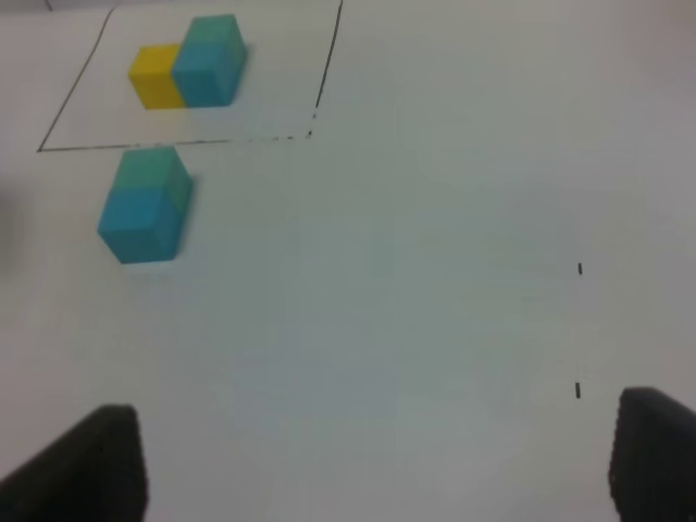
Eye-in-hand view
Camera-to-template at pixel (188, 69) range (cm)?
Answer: 57.0
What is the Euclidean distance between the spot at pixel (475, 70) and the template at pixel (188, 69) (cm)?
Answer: 24.6
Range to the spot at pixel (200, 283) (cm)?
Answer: 47.5
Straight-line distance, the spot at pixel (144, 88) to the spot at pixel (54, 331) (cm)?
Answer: 23.7
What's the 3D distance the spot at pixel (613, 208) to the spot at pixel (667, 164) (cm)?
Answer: 5.7
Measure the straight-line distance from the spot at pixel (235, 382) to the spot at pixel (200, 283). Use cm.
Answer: 8.8
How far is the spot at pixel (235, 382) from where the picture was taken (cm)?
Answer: 42.1
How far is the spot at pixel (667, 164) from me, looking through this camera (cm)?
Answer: 47.7
